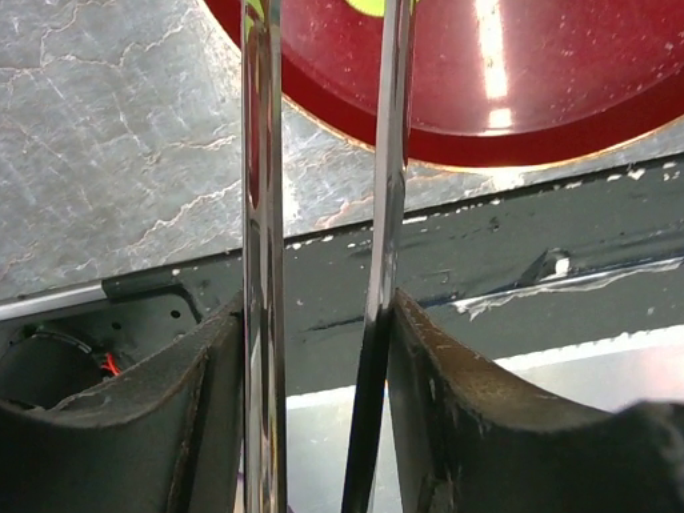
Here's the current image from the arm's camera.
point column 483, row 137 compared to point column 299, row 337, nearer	point column 483, row 137
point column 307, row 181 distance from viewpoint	28.3 cm
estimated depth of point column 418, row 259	30.8 cm
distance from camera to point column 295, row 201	29.0 cm
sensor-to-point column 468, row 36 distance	24.1 cm
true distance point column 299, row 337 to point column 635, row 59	23.8 cm
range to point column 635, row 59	24.7 cm
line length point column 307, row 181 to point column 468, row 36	10.8 cm
